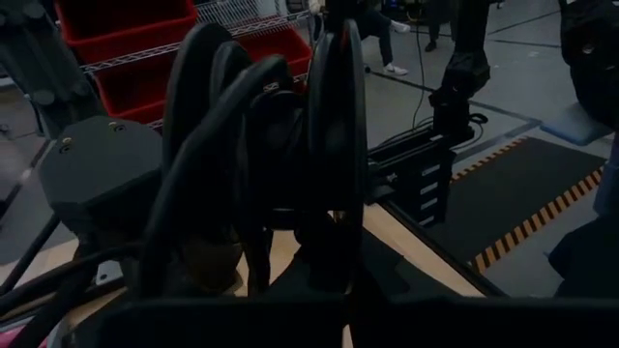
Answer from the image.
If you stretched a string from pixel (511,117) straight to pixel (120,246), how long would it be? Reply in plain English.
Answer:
They're about 2.483 metres apart.
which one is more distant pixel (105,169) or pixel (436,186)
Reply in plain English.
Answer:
I'd go with pixel (436,186).
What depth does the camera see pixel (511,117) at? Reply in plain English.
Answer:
2.122 metres, roughly.
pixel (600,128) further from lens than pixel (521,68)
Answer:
no
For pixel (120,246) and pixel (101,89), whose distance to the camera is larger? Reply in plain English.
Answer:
Pixel (101,89) is the more distant one.
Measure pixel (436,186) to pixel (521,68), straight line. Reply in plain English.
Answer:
About 2.916 metres, straight-line.
